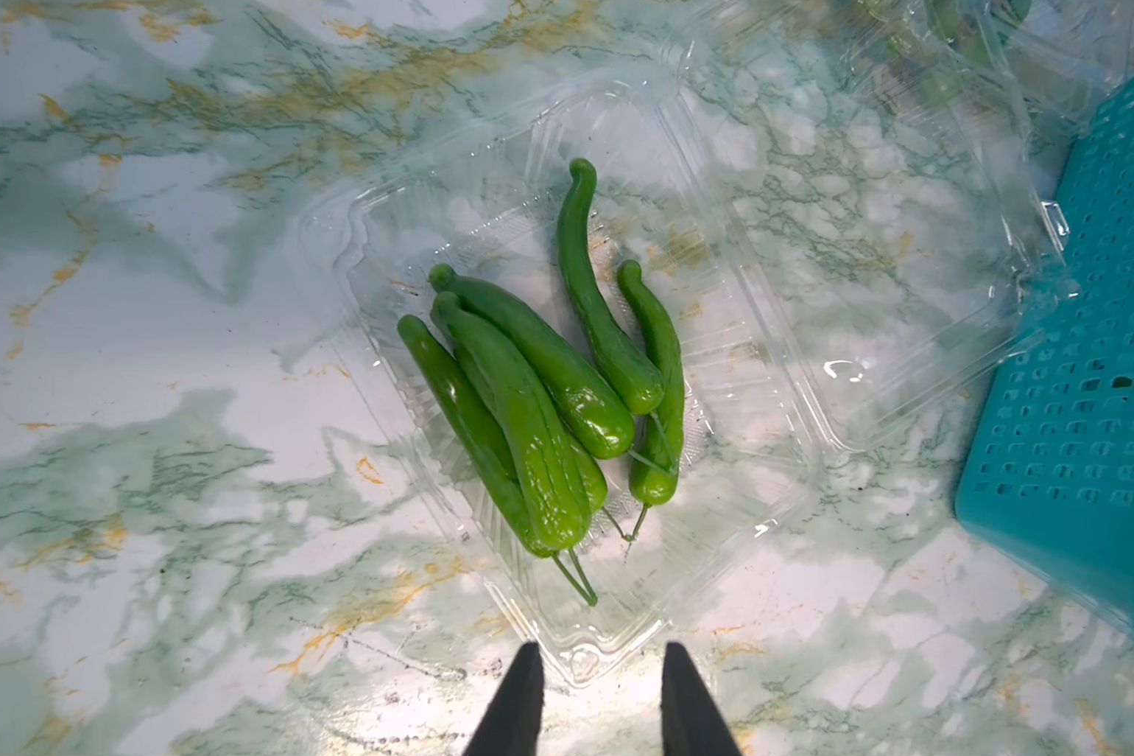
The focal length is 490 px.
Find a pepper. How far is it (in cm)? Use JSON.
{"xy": [595, 412], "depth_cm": 19.0}
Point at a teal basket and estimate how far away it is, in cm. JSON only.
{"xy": [1071, 492], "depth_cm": 22.0}
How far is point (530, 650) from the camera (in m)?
0.09
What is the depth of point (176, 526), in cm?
17.9
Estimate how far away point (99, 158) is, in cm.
17.4
